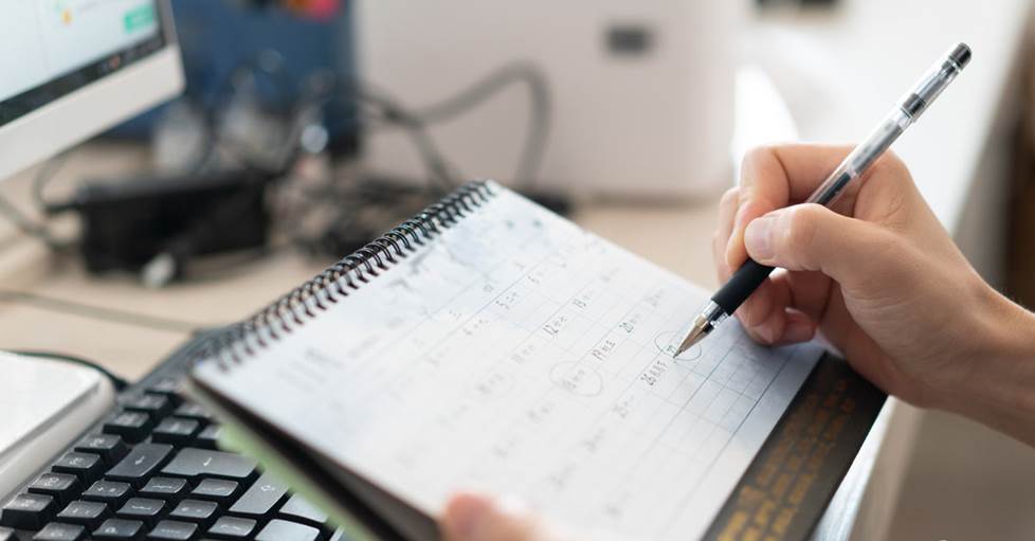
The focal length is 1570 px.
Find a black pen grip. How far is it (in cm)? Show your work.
Position in the image: (741, 286)
Edge pixels: (720, 306), (766, 265)
Size in pixels = √((766 - 720)² + (306 - 265)²) = 62 px
Physical size ≈ 2.1 cm
Distance = focal length × physical size / size in pixels = 1570 × 2.1 / 62 = 53.2 cm
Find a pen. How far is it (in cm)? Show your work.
Position in the image: (836, 185)
Edge pixels: (675, 355), (967, 48)
Size in pixels = √((967 - 675)² + (355 - 48)²) = 424 px
Physical size ≈ 14.8 cm
Distance = focal length × physical size / size in pixels = 1570 × 14.8 / 424 = 54.8 cm
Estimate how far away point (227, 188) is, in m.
0.739
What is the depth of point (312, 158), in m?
0.814
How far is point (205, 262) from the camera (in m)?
0.729
